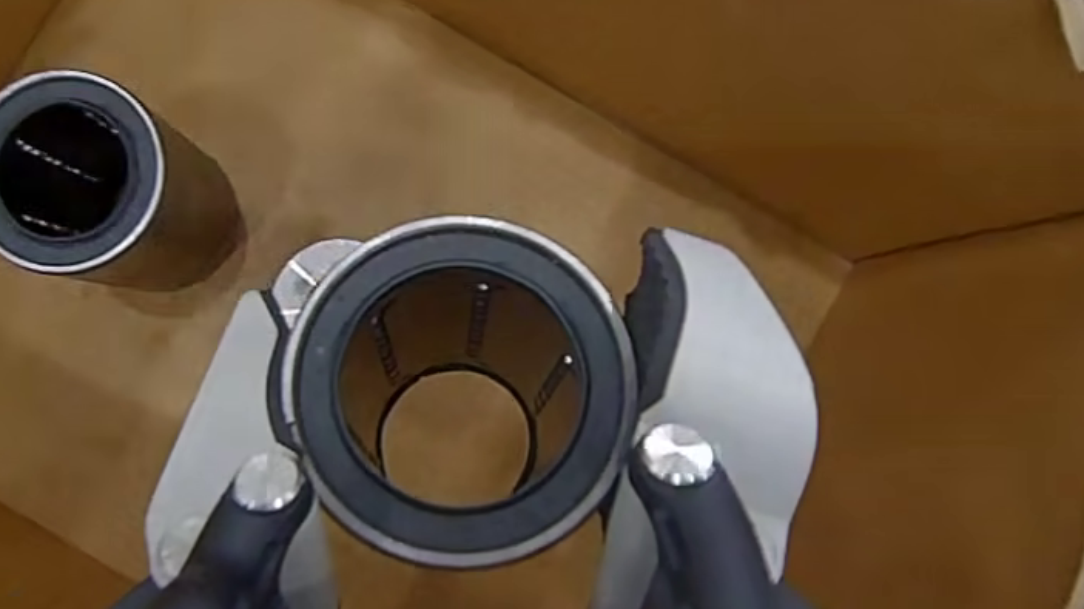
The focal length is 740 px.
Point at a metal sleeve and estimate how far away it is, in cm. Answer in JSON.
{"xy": [603, 395], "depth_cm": 9.5}
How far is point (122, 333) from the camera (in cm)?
24.3
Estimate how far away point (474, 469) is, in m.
0.243
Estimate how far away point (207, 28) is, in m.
0.250
